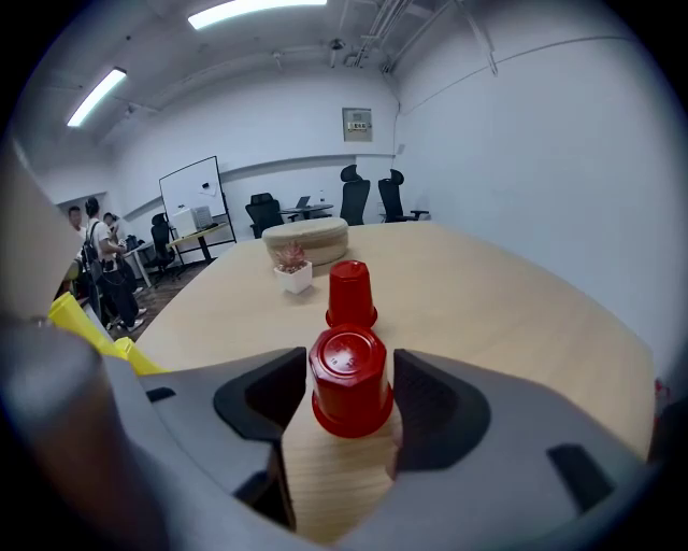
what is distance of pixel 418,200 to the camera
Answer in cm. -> 207.4 cm.
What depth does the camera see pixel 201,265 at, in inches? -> 94.2 in.
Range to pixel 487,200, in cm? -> 108.2 cm.
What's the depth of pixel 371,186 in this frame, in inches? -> 98.4 in.
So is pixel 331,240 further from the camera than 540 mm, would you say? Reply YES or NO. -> NO.
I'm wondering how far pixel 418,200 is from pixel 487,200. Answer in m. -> 1.086 m.
